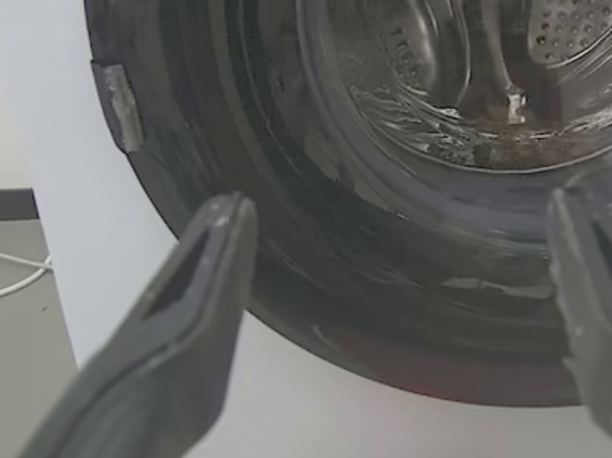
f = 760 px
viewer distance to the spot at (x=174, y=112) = 39.2 centimeters
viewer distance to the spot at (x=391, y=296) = 46.4 centimeters
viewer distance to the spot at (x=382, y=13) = 42.5 centimeters
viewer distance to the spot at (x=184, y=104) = 39.2 centimeters
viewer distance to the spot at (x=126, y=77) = 37.8 centimeters
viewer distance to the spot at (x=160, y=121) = 39.4 centimeters
